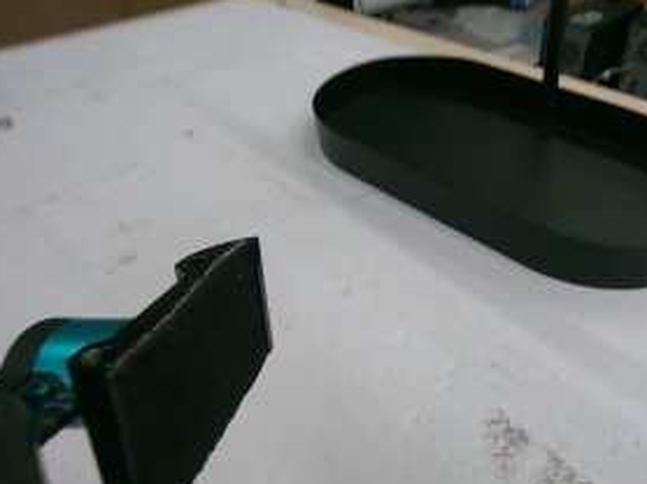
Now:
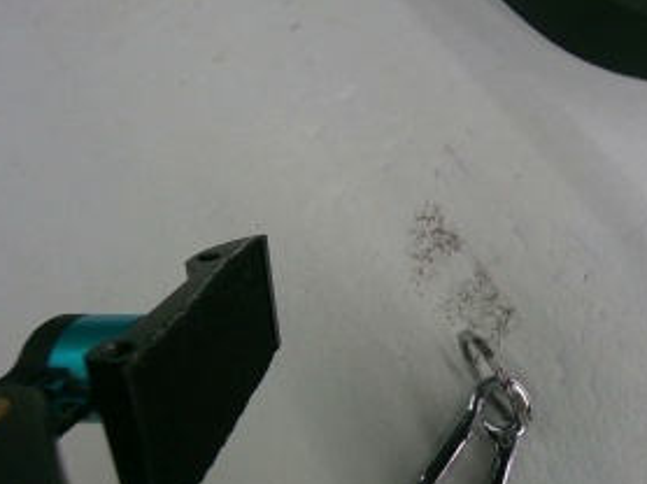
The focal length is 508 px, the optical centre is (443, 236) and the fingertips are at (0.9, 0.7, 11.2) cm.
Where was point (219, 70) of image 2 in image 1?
[292, 334]
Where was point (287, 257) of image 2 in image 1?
[385, 479]
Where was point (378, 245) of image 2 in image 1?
[462, 452]
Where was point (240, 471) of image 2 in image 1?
out of view
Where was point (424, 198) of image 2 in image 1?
[488, 406]
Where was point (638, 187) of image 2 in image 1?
[645, 365]
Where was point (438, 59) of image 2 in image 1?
[464, 299]
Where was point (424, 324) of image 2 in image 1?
out of view
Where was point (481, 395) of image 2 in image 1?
out of view
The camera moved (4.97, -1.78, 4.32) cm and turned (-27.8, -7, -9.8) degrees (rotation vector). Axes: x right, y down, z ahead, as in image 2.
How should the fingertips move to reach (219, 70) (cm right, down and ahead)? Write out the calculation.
Match in image 1: (292, 334)
Lens distortion: small
Corrected for the turn = (292, 334) rotated by (27.8, 7, 9.8) degrees = (361, 61)
Disparity in x = 361 - 219 = 142 px
Pixels from centre = 361 - 443 = -82 px
Depth = (focal length × move right - pixels from centre × move ahead) / disparity = (508 × 4.97 - (-82) × 4.32) / 142 = (2524.76 - (-354.24)) / 142 = 2879 / 142 = 20.3 cm
Right of the camera = (x - centre x) × depth / focal length = (219 - 443) × 20.3 / 508 = -9.0 cm
Down from the camera = (y - centre y) × depth / focal length = (70 - 236) × 20.3 / 508 = -6.6 cm
From the fingertips = (right, down, depth) - fingertips = (-9.0, -6.6, 20.3) - (0.9, 0.7, 11.2) = (-9.9, -7.3, 9.1) cm
Between the fingers? no
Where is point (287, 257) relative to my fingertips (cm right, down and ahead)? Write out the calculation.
Match in image 1: (385, 479)
Lens distortion: small
Corrected for the turn = (385, 479) rotated by (27.8, 7, 9.8) degrees = (434, 209)
Disparity in x = 434 - 287 = 147 px
Pixels from centre = 434 - 443 = -9 px
Depth = (focal length × move right - pixels from centre × move ahead) / disparity = (508 × 4.97 - (-9) × 4.32) / 147 = (2524.76 - (-38.88)) / 147 = 2563.64 / 147 = 17.4 cm
Right of the camera = (x - centre x) × depth / focal length = (287 - 443) × 17.4 / 508 = -5.3 cm
Down from the camera = (y - centre y) × depth / focal length = (257 - 236) × 17.4 / 508 = 0.7 cm
From the fingertips = (right, down, depth) - fingertips = (-5.3, 0.7, 17.4) - (0.9, 0.7, 11.2) = (-6.2, 0.0, 6.2) cm
Between the fingers? no
